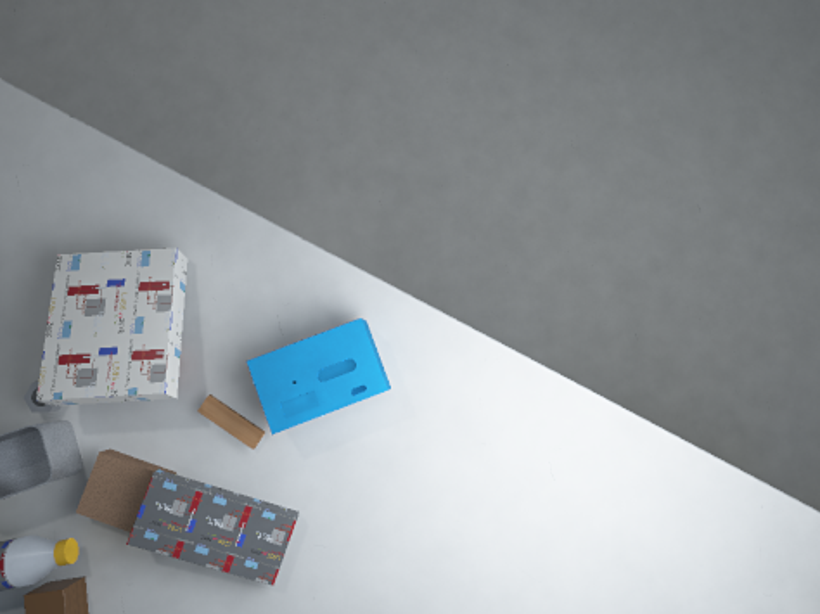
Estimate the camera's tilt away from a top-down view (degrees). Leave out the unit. 5
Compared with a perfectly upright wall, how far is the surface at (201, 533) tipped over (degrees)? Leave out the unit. 80
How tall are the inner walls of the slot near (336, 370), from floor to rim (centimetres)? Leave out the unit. 0.7
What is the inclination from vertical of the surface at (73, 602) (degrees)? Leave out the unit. 1
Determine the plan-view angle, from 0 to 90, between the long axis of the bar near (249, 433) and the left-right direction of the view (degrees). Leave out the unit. 34
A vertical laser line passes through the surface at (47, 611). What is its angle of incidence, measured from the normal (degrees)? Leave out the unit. 0
